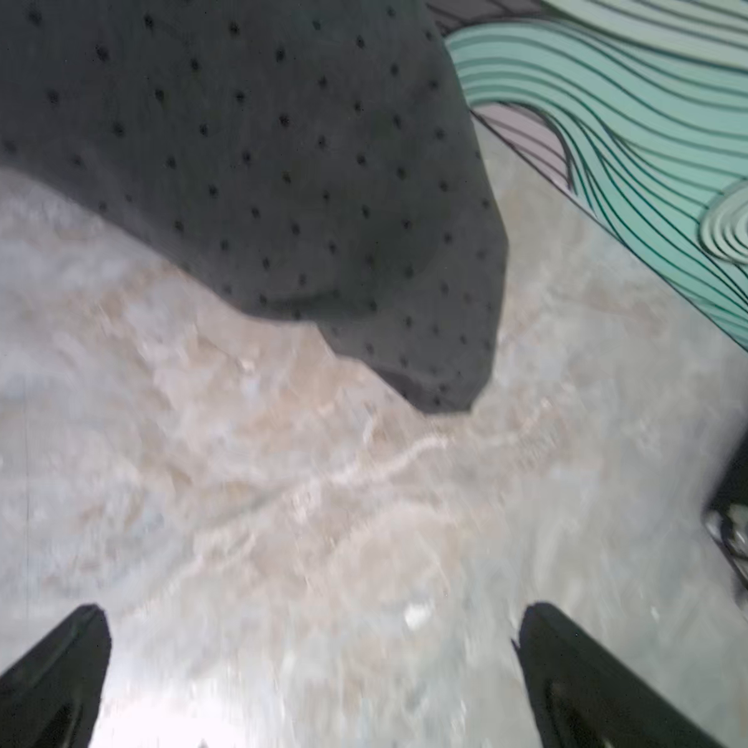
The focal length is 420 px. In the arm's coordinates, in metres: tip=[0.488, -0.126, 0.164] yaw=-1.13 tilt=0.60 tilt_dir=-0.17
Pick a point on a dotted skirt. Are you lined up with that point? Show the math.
Dotted skirt: at (240, 163)
Spot straight below the gripper: (217, 477)
Error right in the image ≈ 0.000 m
Error up in the image ≈ 0.137 m
Image right, in the arm's axes = (cos(yaw), sin(yaw)) = (cos(-1.13), sin(-1.13)) = (0.427, -0.904)
Image up, in the arm's axes = (-sin(yaw), cos(yaw)) = (0.904, 0.427)
Move = error right × image right + error up × image up = 0.000 × (0.427, -0.904) + 0.137 × (0.904, 0.427) = (0.124, 0.058) m
New position = tip + move = (0.488, -0.126) + (0.124, 0.058) = (0.612, -0.068) m
Distance to move = √(0.124² + 0.058²) = 0.137 m
Lined up (within 0.02 m)? 0.137 ≥ 0.02, so no
